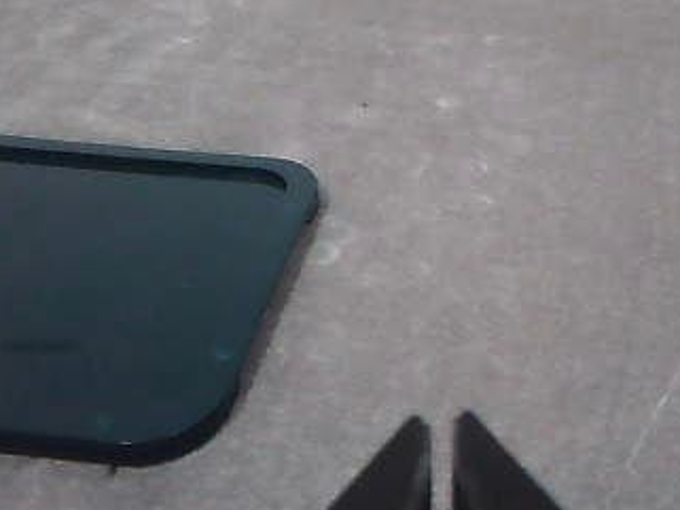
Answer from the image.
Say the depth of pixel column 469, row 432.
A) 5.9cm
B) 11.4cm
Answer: B
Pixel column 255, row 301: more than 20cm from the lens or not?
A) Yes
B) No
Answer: A
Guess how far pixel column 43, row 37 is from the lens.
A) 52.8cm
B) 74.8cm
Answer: A
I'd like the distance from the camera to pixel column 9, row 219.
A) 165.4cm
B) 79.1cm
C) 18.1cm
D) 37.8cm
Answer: D
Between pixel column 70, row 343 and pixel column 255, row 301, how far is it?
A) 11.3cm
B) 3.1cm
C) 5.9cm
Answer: C
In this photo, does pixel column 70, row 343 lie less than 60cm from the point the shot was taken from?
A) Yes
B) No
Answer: A
